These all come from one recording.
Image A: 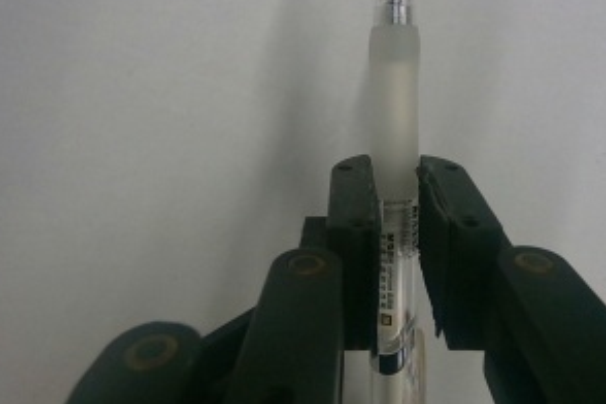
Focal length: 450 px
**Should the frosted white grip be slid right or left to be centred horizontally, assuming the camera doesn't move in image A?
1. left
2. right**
1.

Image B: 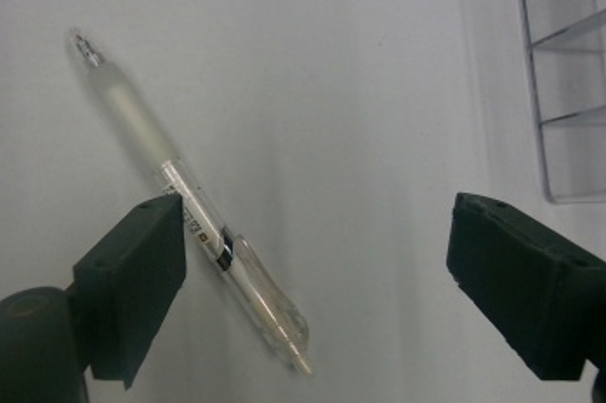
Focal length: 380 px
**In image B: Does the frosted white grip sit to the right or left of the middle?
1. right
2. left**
2.

